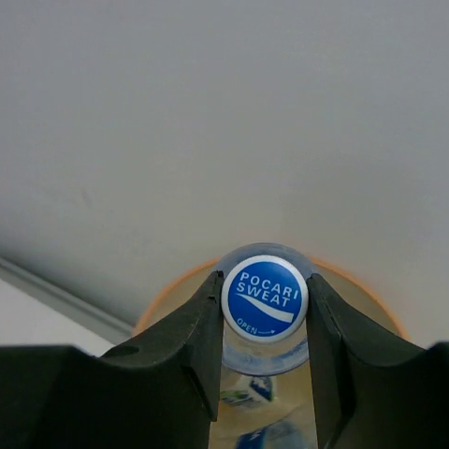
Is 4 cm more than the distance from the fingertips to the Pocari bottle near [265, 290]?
Yes.
